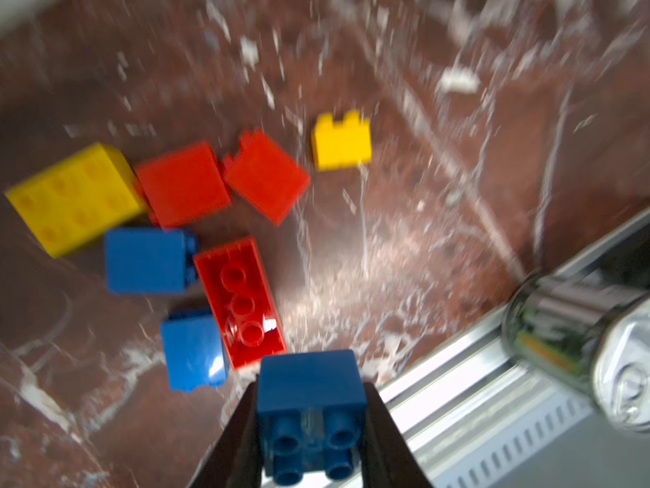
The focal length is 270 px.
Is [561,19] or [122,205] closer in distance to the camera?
[122,205]

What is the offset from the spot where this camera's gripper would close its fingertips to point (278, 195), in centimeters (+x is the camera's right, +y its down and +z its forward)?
(-2.1, -7.6, 5.8)

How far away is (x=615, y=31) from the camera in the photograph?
0.20 metres

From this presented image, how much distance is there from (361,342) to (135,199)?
0.16 metres

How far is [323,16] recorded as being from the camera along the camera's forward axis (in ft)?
0.52

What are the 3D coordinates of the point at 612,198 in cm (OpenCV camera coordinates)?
(22.2, -3.3, 22.2)

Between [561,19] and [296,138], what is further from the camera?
[561,19]

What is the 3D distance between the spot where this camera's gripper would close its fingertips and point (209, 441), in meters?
0.13

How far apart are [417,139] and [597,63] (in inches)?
5.73

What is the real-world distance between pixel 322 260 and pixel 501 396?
181mm

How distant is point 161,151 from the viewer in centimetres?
15.0

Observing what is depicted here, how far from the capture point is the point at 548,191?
209mm

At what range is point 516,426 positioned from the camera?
0.758 ft

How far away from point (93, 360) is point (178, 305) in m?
0.06

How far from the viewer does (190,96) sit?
14.9cm

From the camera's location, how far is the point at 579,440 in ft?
0.81

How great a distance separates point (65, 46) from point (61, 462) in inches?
8.78

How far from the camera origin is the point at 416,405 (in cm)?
21.1

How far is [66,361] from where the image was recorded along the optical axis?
154 mm

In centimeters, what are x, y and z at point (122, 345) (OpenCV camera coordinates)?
(-12.1, 5.7, 15.9)

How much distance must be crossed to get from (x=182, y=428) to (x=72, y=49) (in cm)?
21.2

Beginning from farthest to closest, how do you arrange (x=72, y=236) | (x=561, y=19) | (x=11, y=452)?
(x=561, y=19)
(x=11, y=452)
(x=72, y=236)

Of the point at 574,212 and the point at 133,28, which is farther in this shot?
the point at 574,212

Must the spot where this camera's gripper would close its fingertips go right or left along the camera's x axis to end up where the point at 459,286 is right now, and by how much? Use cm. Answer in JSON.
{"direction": "right", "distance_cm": 10.2}

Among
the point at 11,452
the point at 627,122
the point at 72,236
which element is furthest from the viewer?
the point at 627,122

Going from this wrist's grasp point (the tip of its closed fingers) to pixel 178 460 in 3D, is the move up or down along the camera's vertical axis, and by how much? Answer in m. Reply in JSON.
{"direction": "down", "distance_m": 0.083}

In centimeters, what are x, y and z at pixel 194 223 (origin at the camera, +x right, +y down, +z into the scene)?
(-7.7, -1.1, 15.9)
